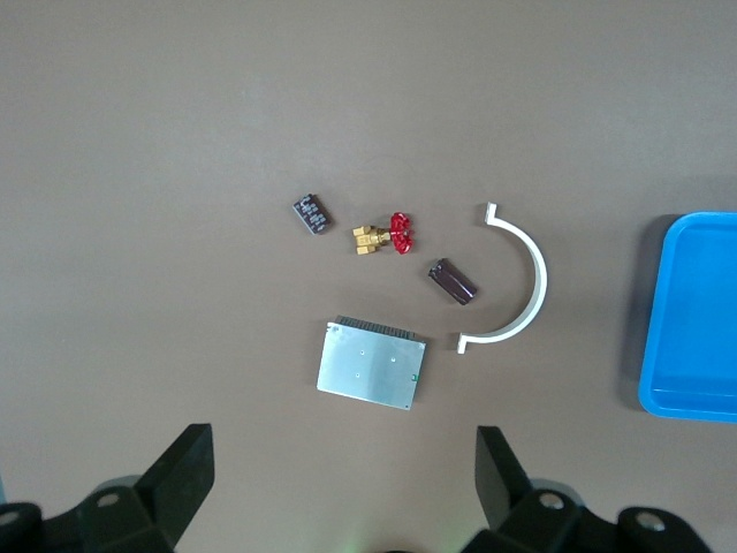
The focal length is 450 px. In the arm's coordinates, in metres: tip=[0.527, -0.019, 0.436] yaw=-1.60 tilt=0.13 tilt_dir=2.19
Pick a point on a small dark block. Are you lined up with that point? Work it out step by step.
Small dark block: at (443, 271)
Going straight down, the gripper lands at: (399, 272)
Error right in the image ~ 0.058 m
Error up in the image ~ 0.005 m
Image right, in the arm's axes = (cos(yaw), sin(yaw)) = (cos(-1.60), sin(-1.60)) = (-0.029, -1.000)
Image up, in the arm's axes = (-sin(yaw), cos(yaw)) = (1.000, -0.029)
Move = error right * image right + error up * image up = 0.058 * (-0.029, -1.000) + 0.005 * (1.000, -0.029) = (0.003, -0.058) m
New position = tip + move = (0.527, -0.019) + (0.003, -0.058) = (0.530, -0.077) m
Length of the move = sqrt(0.003**2 + (-0.058)**2) = 0.058 m
Lined up (within 0.02 m)? 0.058 >= 0.02, so no
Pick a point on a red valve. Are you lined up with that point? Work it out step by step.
Red valve: at (400, 230)
Going straight down, the gripper lands at: (399, 272)
Error right in the image ~ 0.004 m
Error up in the image ~ 0.057 m
Image right, in the arm's axes = (cos(yaw), sin(yaw)) = (cos(-1.60), sin(-1.60)) = (-0.029, -1.000)
Image up, in the arm's axes = (-sin(yaw), cos(yaw)) = (1.000, -0.029)
Move = error right * image right + error up * image up = 0.004 * (-0.029, -1.000) + 0.057 * (1.000, -0.029) = (0.057, -0.006) m
New position = tip + move = (0.527, -0.019) + (0.057, -0.006) = (0.584, -0.025) m
Length of the move = sqrt(0.057**2 + (-0.006)**2) = 0.057 m
Lined up (within 0.02 m)? 0.057 >= 0.02, so no
